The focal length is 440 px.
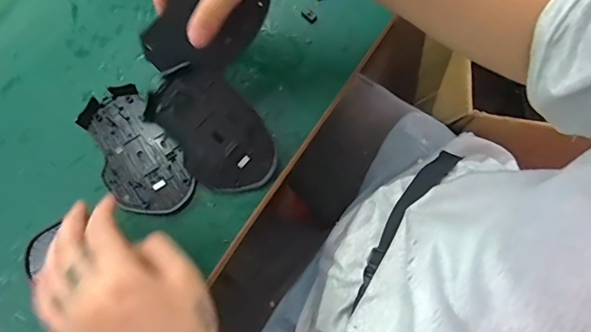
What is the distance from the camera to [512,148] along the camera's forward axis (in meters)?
0.533

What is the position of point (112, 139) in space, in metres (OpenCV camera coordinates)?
(-0.158, -0.023, 0.382)

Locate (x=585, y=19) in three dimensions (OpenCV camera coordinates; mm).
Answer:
(197, -99, 300)

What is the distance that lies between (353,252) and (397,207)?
2.33 inches

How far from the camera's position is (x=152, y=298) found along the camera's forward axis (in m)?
0.280

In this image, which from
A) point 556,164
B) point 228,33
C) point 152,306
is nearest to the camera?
point 152,306

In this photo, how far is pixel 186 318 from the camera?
11.24 inches

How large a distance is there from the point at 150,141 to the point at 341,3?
0.705 ft

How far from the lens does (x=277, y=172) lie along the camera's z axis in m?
0.384

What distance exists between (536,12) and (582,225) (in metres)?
0.180

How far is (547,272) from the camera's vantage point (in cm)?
23.2

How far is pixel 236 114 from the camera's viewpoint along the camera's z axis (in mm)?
369

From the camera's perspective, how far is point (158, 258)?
0.301 metres

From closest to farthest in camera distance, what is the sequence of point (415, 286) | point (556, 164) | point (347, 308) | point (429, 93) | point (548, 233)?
point (548, 233), point (415, 286), point (347, 308), point (556, 164), point (429, 93)

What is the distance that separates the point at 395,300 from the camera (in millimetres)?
359

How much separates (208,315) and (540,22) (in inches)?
12.28

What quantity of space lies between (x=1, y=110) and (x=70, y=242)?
7.14 inches

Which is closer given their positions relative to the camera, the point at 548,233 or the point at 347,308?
the point at 548,233

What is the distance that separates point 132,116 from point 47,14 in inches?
5.09

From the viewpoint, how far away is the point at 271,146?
37.6 centimetres

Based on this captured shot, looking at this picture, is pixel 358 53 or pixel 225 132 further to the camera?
pixel 358 53

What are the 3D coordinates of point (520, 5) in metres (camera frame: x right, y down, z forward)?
(0.168, -0.120, 0.331)

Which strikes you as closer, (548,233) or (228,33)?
(548,233)
